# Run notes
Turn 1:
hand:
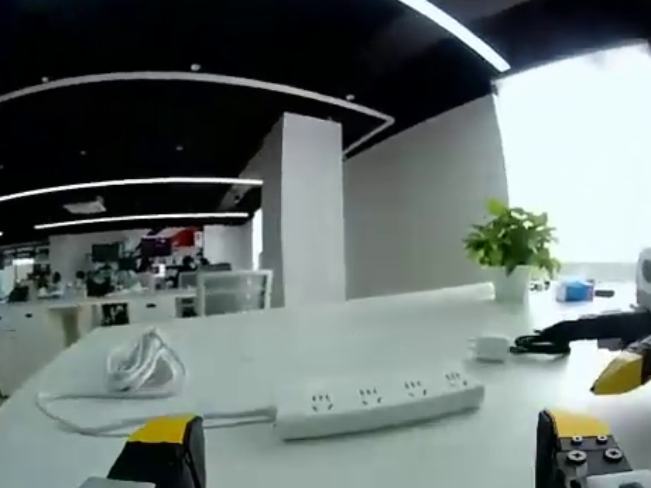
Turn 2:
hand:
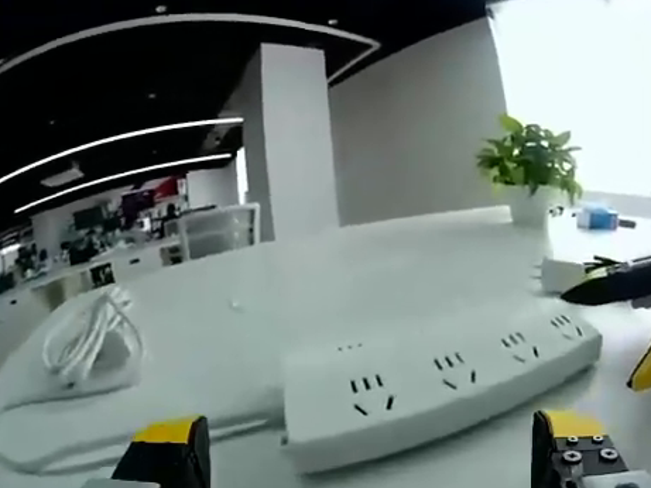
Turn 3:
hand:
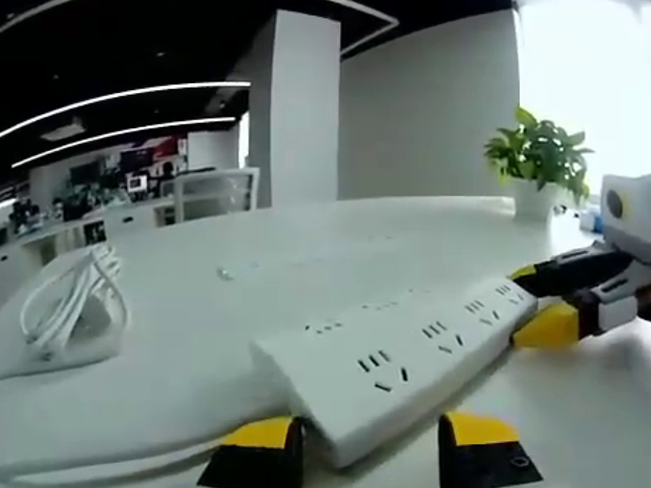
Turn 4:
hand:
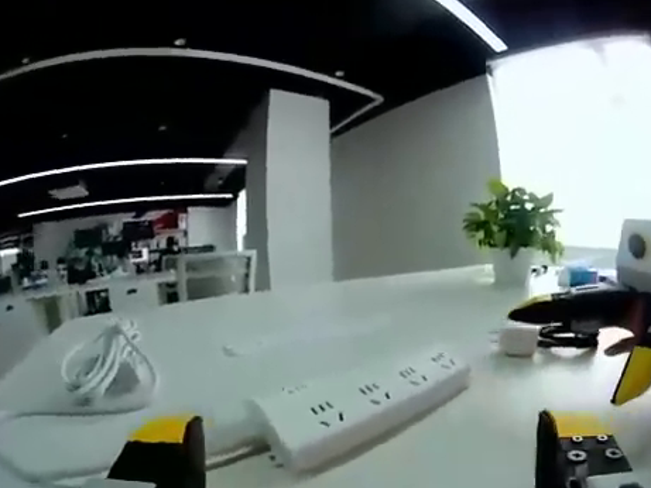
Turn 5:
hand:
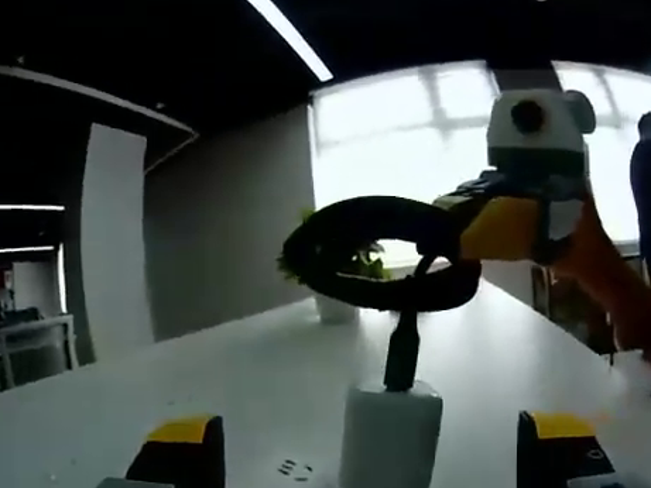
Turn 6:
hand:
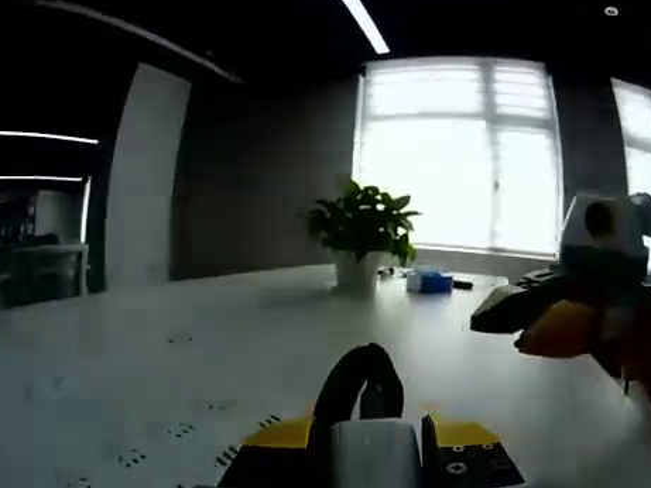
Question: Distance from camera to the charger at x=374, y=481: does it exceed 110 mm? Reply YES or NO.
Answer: NO

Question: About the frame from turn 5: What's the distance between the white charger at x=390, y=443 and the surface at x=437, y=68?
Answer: about 2896 mm

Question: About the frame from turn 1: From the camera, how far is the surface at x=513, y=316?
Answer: about 648 mm

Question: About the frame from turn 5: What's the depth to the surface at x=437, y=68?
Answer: about 2238 mm

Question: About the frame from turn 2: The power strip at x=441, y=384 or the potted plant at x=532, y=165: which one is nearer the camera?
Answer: the power strip

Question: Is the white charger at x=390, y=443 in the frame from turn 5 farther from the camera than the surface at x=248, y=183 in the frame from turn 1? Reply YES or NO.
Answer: NO

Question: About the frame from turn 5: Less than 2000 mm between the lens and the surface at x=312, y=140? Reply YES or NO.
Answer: NO

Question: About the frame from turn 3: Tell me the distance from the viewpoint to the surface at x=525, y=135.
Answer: about 731 mm

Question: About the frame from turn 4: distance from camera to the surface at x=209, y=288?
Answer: about 1487 mm

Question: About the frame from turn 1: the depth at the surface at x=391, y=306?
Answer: about 990 mm

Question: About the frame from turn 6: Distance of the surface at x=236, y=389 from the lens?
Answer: about 271 mm

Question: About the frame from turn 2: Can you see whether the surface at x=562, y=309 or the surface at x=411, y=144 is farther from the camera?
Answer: the surface at x=411, y=144

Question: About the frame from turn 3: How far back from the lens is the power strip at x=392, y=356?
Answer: about 129 mm

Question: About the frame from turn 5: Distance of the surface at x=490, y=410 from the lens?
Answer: about 235 mm

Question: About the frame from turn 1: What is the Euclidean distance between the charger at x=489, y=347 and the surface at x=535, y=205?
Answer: about 2266 mm

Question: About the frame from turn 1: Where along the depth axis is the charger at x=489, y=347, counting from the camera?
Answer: about 358 mm

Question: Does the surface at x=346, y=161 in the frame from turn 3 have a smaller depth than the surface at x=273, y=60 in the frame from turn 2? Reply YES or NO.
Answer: NO

